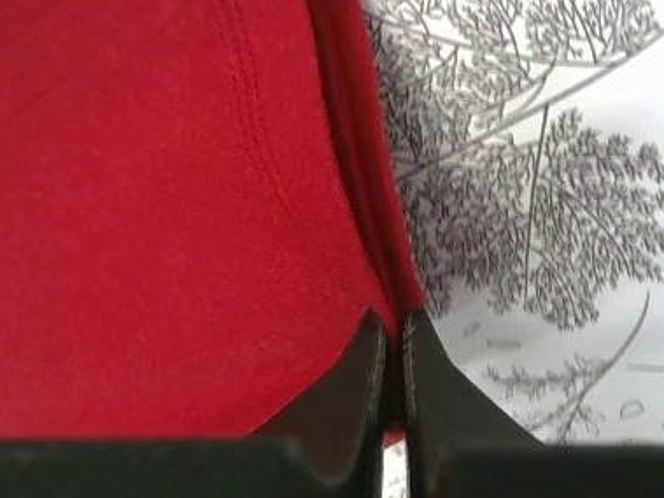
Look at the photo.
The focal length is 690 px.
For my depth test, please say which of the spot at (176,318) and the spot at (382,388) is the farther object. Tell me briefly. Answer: The spot at (176,318) is the farther one.
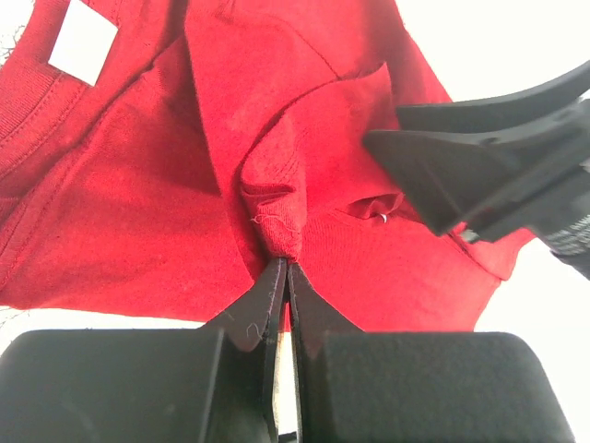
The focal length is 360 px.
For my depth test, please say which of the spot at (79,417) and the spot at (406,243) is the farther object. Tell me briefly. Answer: The spot at (406,243) is the farther one.
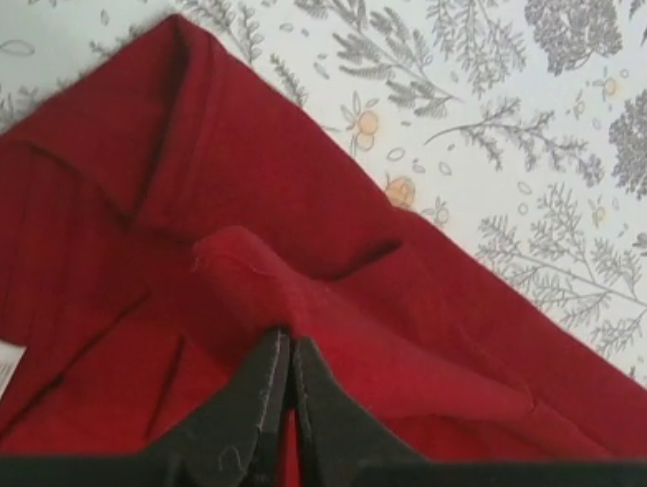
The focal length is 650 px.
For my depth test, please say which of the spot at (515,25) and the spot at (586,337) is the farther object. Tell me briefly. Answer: The spot at (586,337) is the farther one.
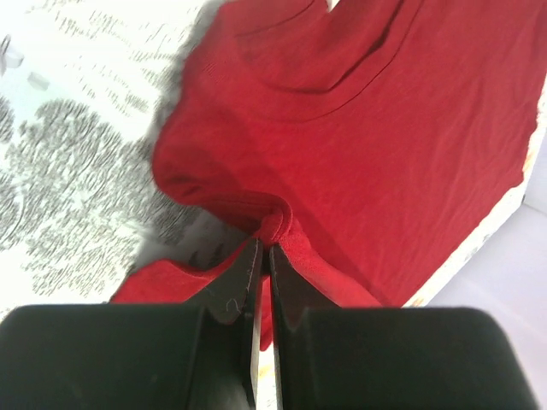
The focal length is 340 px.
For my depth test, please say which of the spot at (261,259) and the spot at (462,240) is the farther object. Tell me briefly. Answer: The spot at (462,240) is the farther one.
